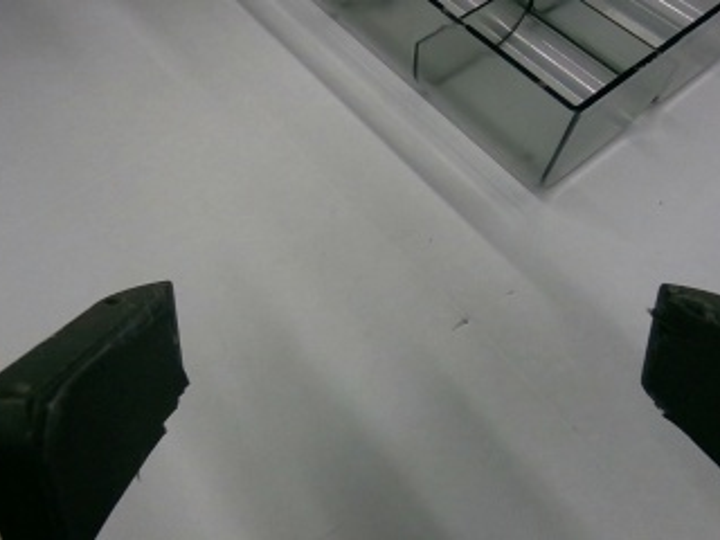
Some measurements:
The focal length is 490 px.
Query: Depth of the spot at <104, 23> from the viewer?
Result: 21.3 cm.
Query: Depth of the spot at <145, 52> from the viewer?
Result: 20.5 cm.
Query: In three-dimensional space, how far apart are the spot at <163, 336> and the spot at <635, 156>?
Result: 17.0 cm.
